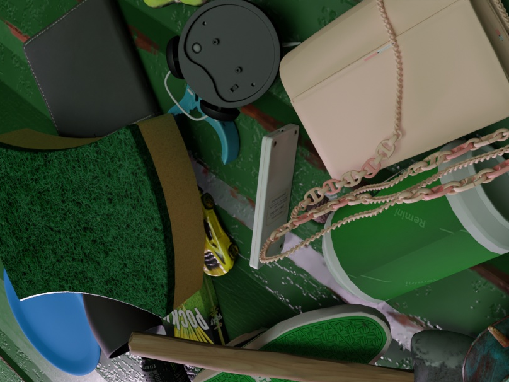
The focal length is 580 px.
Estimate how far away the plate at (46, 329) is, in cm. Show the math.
Opposite edges: (5, 271), (92, 371)
Real span ≈ 20.8 cm
Span in the image = √((92 − 5)² + (371 − 271)²) = 133 px
Distance from the camera = focal length × real span / span in the image = 580 × 20.8 / 133 = 90.7 cm
